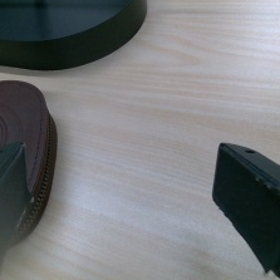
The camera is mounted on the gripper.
- Is the spot at pixel x=230, y=254 at a shallower depth than the spot at pixel x=149, y=14? Answer in JSON.
- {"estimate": true}
- The spot at pixel x=216, y=149 is how far from the camera? Answer in mm. Answer in JSON.
- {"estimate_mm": 170}
- Now find how far the spot at pixel x=230, y=254 is from the spot at pixel x=35, y=176. Answer in mm. Answer in JSON.
- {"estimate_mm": 103}
- Distance from the spot at pixel x=149, y=14 to the spot at pixel x=25, y=226? Answer in mm. Answer in JSON.
- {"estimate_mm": 207}
- Estimate how far from the lens the spot at pixel x=25, y=226 is. Answer in mm. Answer in JSON.
- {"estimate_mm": 136}
- Report the depth value at the spot at pixel x=229, y=185. Answer in mm. Answer in JSON.
- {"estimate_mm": 95}
- Which of these is closer to the viewer: the spot at pixel x=35, y=176 or the spot at pixel x=263, y=252? Answer in JSON.
- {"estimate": "spot at pixel x=263, y=252"}
- How far does the spot at pixel x=263, y=252 sit from the spot at pixel x=216, y=149? Answer in mm. Answer in JSON.
- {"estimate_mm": 93}
